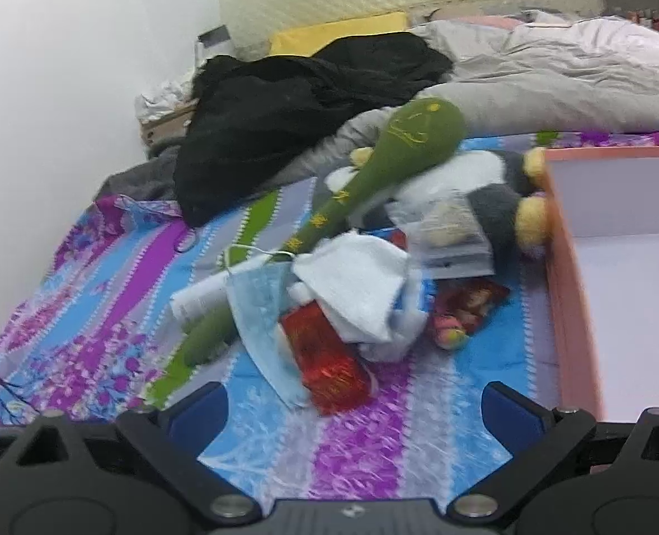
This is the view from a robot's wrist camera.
depth of the surface at column 623, row 329
a: 0.318 m
b: 0.677 m
Answer:
a
depth of the surface at column 349, row 423
a: 0.348 m
b: 0.242 m
c: 0.168 m
Answer:
a
depth of the surface at column 144, row 113
a: 1.056 m
b: 1.792 m
c: 3.039 m
Answer:
b
depth of the surface at column 353, row 212
a: 0.259 m
b: 0.141 m
c: 0.477 m
d: 0.076 m
Answer:
c
depth of the surface at column 353, row 77
a: 0.731 m
b: 0.194 m
c: 0.376 m
Answer:
a
